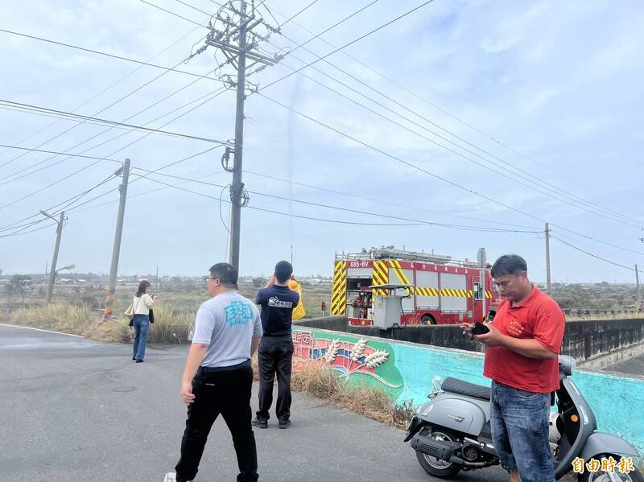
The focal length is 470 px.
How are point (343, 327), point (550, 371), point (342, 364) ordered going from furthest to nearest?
point (343, 327)
point (342, 364)
point (550, 371)

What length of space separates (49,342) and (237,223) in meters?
6.66

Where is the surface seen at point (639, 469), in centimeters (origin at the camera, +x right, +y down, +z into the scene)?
(254, 183, 379)

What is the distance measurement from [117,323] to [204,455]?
10.8m

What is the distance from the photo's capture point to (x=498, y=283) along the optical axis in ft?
10.6

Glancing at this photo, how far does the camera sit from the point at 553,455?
12.0 feet

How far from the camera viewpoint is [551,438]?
12.5 ft

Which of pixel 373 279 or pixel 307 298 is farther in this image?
pixel 307 298

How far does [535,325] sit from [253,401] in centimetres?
461

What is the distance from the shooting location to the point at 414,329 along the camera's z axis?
1191cm

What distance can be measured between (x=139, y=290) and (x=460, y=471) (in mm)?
7637

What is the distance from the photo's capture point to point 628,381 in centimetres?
418

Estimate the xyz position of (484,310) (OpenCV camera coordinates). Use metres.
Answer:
(6.17, 2.63, 18.00)

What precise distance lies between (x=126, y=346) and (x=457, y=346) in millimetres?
9283

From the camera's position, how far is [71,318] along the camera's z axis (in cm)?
1792

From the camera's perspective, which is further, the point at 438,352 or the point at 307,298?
the point at 307,298

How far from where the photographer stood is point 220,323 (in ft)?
11.8

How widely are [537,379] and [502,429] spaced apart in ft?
1.68

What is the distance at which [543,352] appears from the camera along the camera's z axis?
2967 mm

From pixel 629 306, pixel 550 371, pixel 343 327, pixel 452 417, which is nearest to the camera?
pixel 550 371

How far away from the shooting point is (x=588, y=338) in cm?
1822

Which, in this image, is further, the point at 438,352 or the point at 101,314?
the point at 101,314

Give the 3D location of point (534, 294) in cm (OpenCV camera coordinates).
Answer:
(143, 36, 319)
